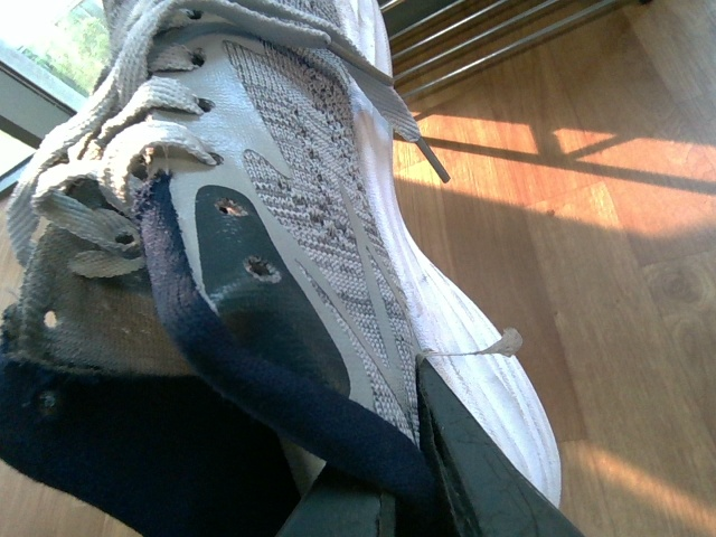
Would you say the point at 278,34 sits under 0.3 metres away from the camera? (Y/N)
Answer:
Y
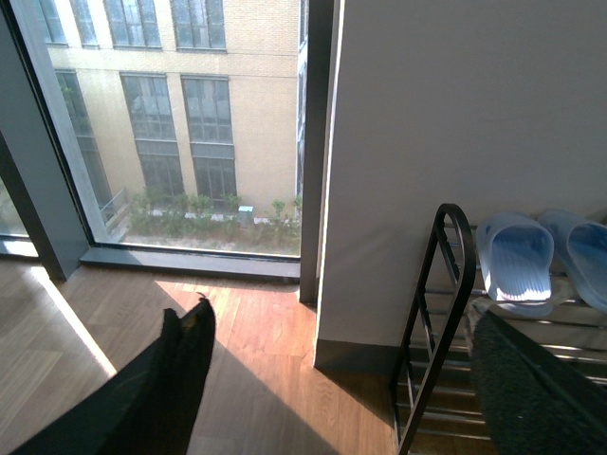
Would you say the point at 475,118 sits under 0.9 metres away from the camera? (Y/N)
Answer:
Y
